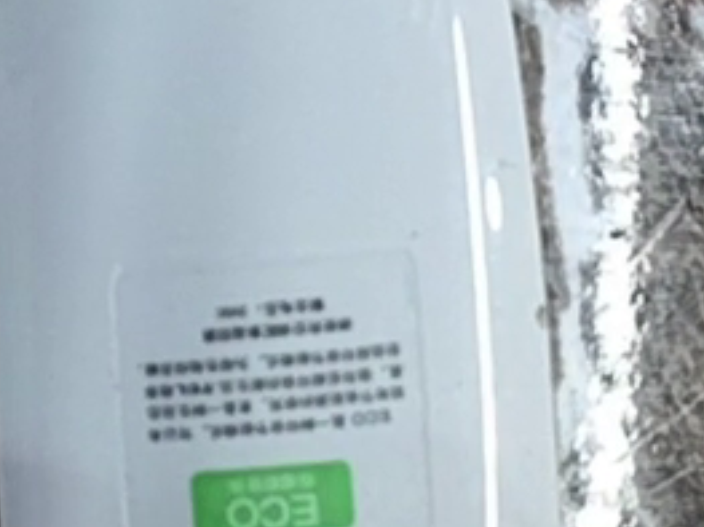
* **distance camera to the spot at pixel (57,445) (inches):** 3.3
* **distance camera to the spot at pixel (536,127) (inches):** 4.2
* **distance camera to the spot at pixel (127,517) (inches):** 3.3
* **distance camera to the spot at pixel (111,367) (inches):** 3.3
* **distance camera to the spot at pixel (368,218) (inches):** 3.4
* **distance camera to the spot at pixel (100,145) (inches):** 3.4
